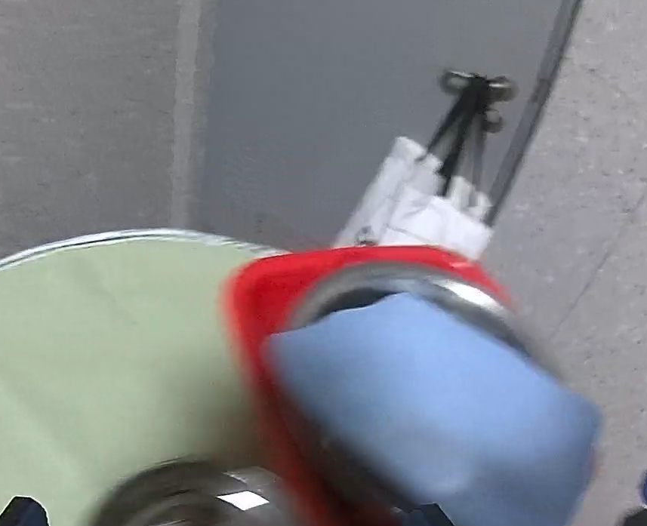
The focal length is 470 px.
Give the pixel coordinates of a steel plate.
(486,302)
